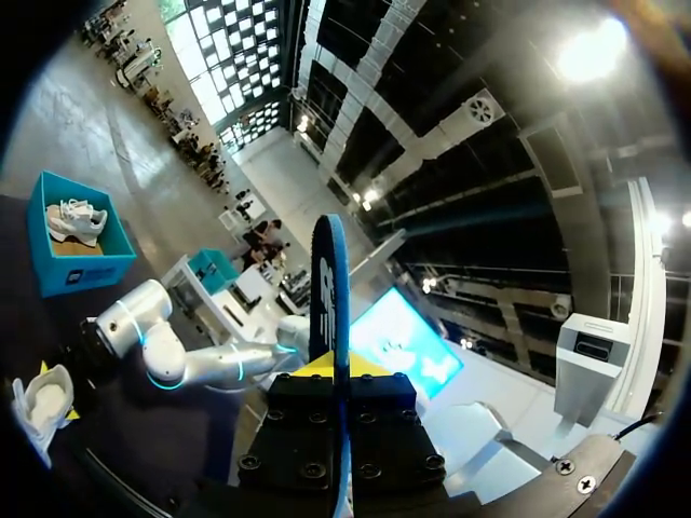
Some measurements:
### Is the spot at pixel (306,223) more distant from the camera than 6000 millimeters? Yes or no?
yes

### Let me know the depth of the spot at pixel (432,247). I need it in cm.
About 688 centimeters from the camera.

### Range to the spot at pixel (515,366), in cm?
It's 559 centimeters away.

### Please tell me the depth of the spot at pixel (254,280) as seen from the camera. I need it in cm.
356 centimeters from the camera.

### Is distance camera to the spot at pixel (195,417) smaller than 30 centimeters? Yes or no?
no

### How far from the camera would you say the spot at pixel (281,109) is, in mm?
7736 millimeters, roughly.

